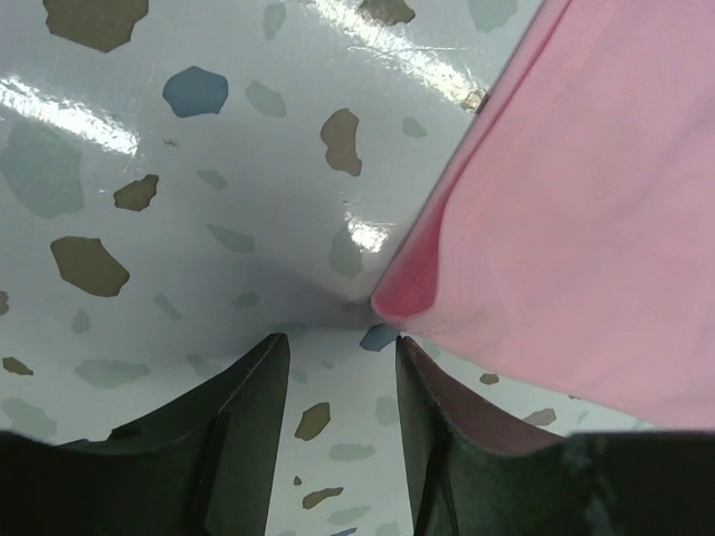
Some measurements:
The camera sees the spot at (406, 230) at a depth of 14 cm.
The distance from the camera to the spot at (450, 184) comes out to 14 cm.
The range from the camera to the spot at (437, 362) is 18 cm.
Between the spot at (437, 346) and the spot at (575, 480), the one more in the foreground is the spot at (575, 480).
